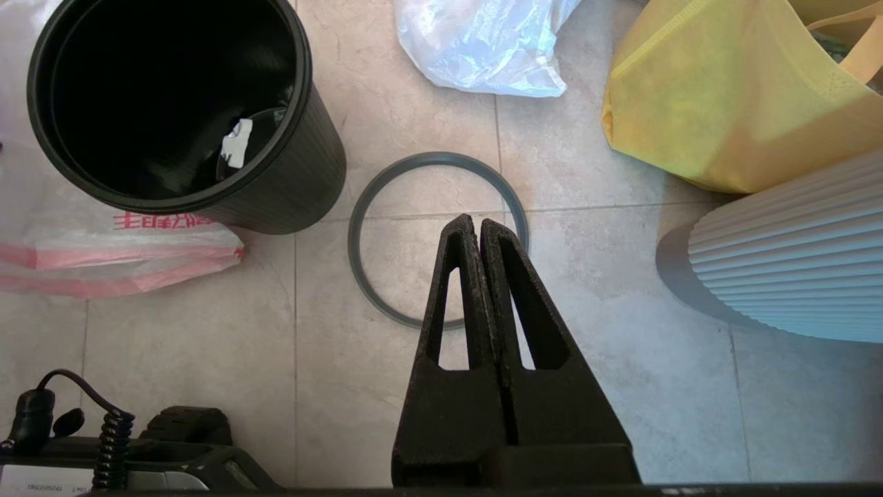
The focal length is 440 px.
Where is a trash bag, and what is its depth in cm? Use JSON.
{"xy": [477, 42], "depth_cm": 56.9}
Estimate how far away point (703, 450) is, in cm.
58.6
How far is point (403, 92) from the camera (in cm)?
66.3
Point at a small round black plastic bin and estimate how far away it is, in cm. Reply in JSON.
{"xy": [154, 70], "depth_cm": 51.0}
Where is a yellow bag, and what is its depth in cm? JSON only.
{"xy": [737, 108], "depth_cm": 45.8}
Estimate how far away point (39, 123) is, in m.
0.394
